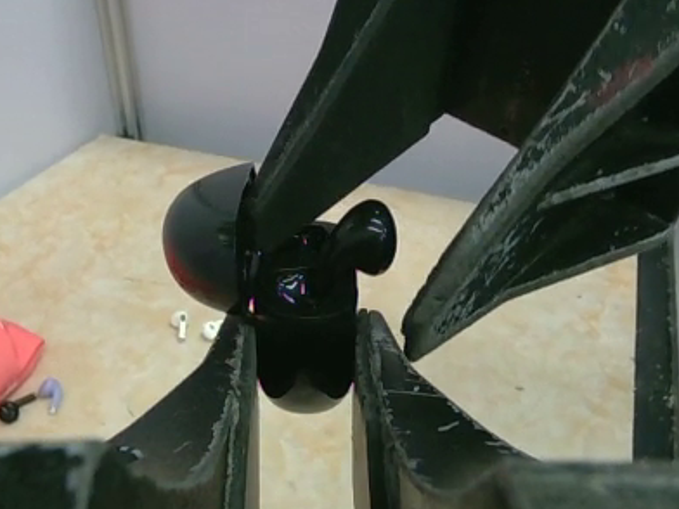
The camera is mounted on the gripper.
Question: Tell me how far into the scene the point at (58, 42) sits, measured from the camera. Measure in millimeters.
Answer: 830mm

Question: Let me know the depth of the point at (201, 6). Measure in millimeters.
Answer: 844mm

Question: What is the distance between the camera and the point at (99, 496) (millimeters)?
Answer: 39mm

Question: At what distance from the camera does the point at (646, 151) appear (millimeters)?
Answer: 142mm

Question: Camera-to-point at (603, 431) range (millimeters)?
Answer: 515mm

